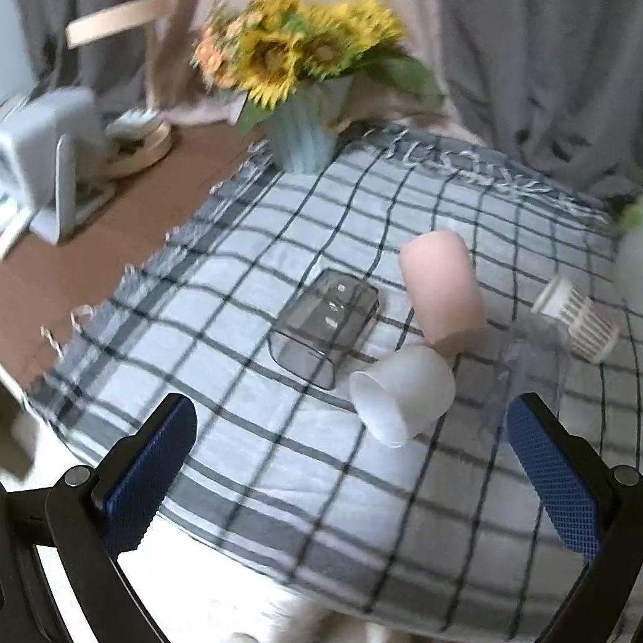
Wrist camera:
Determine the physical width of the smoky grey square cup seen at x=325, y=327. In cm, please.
8.4
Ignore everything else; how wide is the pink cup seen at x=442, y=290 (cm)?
6.6
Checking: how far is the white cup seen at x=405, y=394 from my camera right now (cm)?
26.1
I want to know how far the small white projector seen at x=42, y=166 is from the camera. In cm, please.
34.1
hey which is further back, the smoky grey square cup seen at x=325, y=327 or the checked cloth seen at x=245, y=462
smoky grey square cup
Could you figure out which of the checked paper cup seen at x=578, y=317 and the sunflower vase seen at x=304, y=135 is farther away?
sunflower vase
